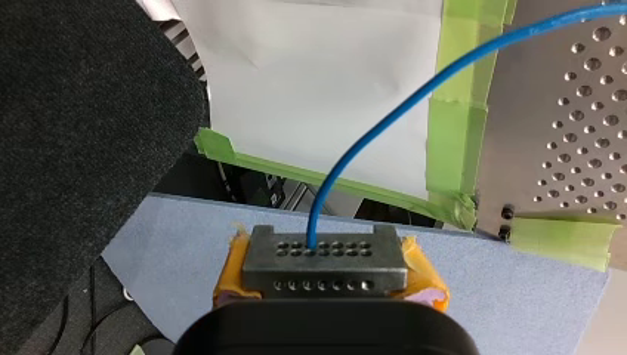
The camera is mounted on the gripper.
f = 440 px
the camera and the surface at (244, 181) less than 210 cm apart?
yes
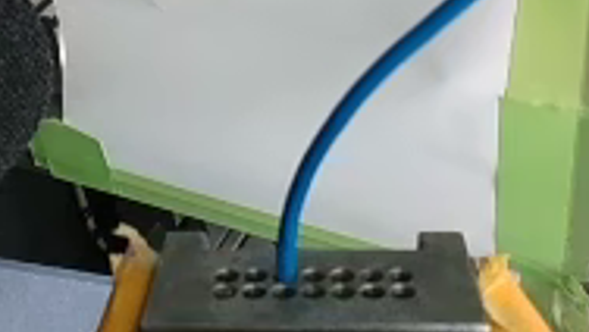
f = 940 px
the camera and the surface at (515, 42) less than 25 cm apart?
no
